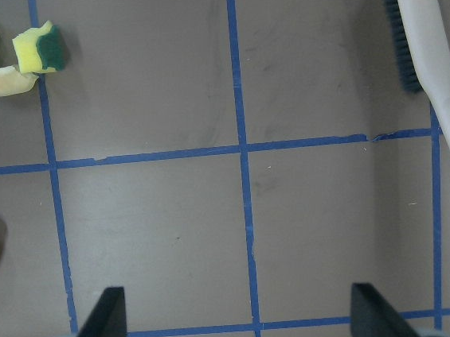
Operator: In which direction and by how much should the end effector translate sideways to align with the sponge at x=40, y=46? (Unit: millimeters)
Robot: 200 millimeters to the left.
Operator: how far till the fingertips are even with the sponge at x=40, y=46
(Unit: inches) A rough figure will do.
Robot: 10 inches.
